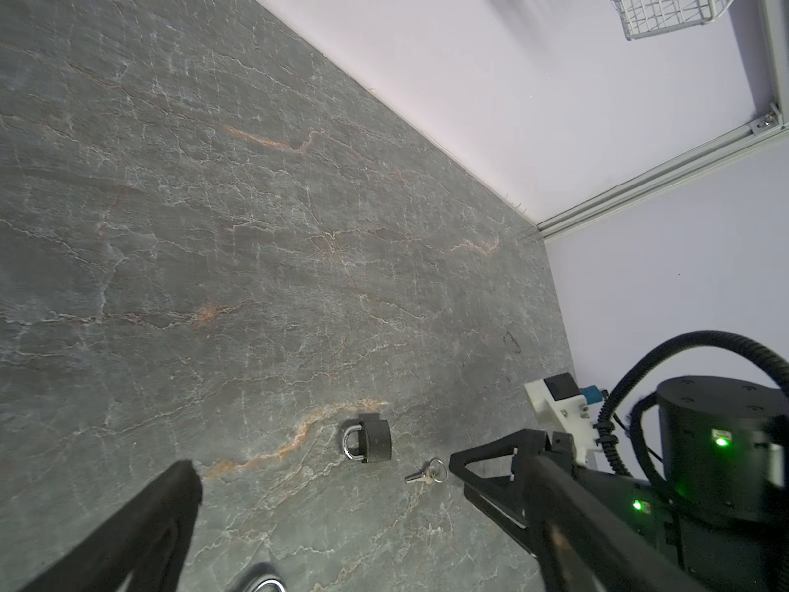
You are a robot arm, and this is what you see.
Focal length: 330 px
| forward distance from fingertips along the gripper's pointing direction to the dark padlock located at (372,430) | 15 centimetres |
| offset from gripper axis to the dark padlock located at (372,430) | Right 2 centimetres and down 14 centimetres |
